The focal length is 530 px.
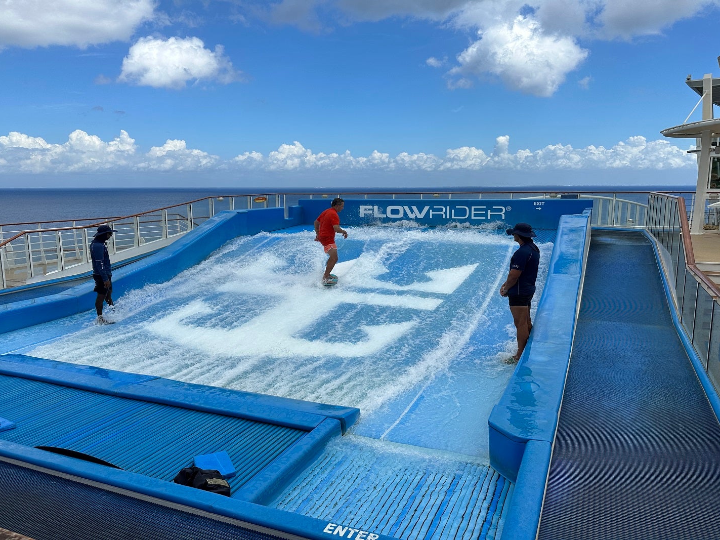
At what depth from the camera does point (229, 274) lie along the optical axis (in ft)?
38.2

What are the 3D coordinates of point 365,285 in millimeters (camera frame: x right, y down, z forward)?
(109, 309, 10392)

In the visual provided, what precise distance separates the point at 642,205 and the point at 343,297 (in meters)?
9.26

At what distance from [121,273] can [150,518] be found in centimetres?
844

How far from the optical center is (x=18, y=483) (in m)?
3.51

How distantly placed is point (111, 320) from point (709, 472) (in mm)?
8363

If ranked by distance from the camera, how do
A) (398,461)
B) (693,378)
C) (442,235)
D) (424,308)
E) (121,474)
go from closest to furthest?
1. (121,474)
2. (398,461)
3. (693,378)
4. (424,308)
5. (442,235)

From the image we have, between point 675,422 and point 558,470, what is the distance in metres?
1.49

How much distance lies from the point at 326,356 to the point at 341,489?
3.21 meters

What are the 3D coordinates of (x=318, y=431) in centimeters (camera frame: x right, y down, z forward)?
(-36, 139, 452)

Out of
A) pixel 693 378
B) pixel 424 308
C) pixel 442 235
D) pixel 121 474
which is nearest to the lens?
pixel 121 474

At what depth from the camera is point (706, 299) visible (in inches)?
225

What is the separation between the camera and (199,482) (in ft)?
11.4

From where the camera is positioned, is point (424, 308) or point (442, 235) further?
point (442, 235)

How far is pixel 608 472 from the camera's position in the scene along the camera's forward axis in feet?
12.4

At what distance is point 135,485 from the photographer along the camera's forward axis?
332 centimetres

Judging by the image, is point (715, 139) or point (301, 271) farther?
point (715, 139)

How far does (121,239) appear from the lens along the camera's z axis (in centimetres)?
1540

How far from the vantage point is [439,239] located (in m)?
13.8

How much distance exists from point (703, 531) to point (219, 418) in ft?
12.4

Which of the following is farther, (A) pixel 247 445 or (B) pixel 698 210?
(B) pixel 698 210

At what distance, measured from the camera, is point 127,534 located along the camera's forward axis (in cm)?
293

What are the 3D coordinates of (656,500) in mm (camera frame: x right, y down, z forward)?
(1921, 1496, 3443)
